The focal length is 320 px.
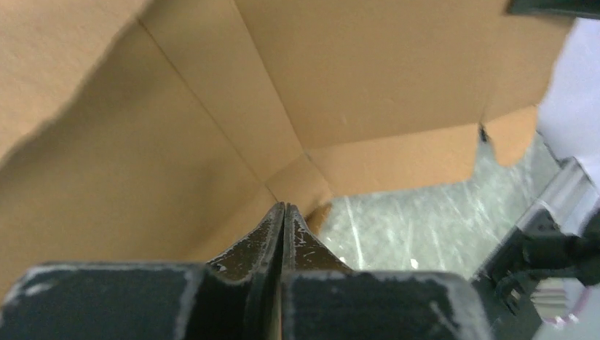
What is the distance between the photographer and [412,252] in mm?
405

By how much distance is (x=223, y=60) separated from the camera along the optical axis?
0.769 feet

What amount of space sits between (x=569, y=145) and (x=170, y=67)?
0.760 meters

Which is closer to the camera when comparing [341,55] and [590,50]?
[341,55]

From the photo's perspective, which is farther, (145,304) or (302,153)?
(302,153)

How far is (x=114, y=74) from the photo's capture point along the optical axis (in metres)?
0.182

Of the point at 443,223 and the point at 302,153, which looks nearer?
the point at 302,153

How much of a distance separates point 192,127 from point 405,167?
0.727ft

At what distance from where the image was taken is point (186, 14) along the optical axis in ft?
0.661

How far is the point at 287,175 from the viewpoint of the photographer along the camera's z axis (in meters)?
0.346

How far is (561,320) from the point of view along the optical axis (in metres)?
0.477

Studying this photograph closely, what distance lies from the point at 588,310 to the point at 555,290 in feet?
0.281

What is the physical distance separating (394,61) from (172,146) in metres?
0.182

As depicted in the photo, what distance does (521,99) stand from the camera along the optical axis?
0.959ft

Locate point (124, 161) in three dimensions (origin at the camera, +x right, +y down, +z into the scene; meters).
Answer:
(-0.115, -0.006, 0.204)

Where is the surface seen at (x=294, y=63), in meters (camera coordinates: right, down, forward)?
(-0.004, -0.087, 0.257)

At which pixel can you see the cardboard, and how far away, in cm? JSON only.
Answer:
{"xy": [209, 105], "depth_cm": 24.5}

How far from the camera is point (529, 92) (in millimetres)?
286
